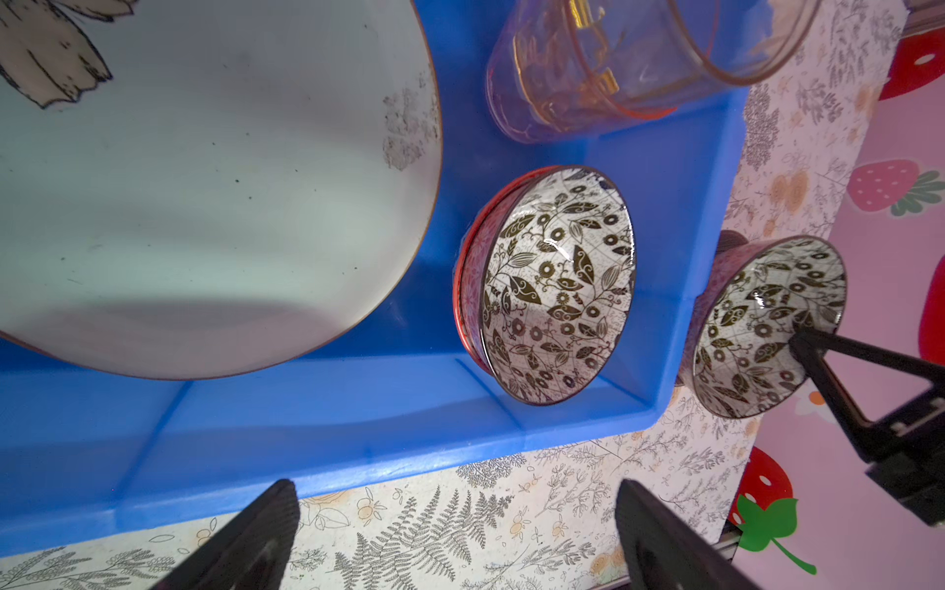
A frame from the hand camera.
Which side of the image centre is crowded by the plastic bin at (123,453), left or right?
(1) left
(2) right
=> (1) left
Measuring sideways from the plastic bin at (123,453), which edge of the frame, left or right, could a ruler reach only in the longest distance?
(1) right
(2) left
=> (1) right
